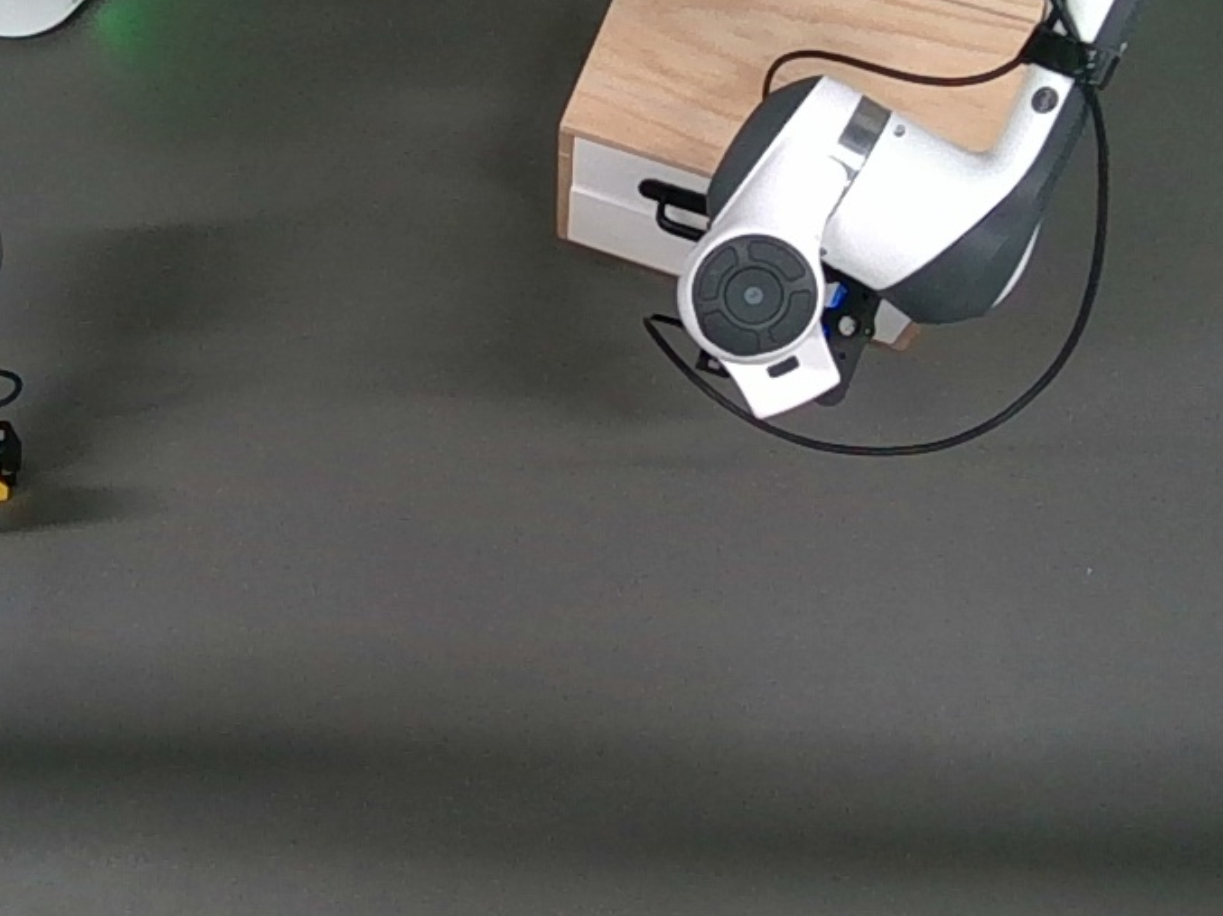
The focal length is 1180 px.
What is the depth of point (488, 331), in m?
1.126
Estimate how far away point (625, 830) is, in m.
0.968
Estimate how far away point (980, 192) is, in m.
0.650
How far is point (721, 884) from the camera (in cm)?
94.9
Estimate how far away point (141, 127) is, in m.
1.221
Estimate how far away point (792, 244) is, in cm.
64.0
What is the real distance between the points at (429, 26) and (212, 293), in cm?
36.5
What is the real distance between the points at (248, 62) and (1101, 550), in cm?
94.6
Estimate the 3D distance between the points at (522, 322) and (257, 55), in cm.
41.5
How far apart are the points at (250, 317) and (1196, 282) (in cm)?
89.9
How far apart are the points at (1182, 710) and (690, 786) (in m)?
0.412
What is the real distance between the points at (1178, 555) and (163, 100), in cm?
105.7
